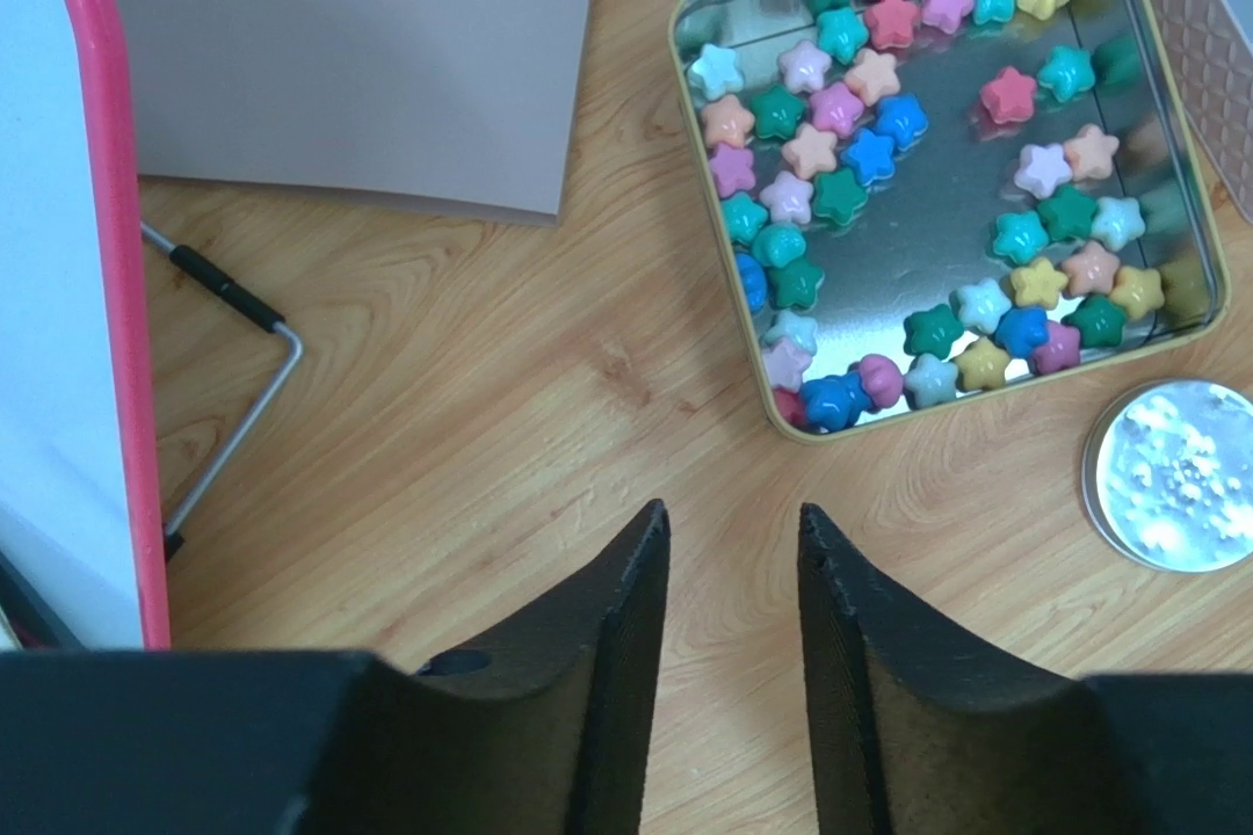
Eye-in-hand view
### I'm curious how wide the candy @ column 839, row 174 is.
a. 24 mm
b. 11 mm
a

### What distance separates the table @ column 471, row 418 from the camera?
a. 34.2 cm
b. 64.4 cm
a

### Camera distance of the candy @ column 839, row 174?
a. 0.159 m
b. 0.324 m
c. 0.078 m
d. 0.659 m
b

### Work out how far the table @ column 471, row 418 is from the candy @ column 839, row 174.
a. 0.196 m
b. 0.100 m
a

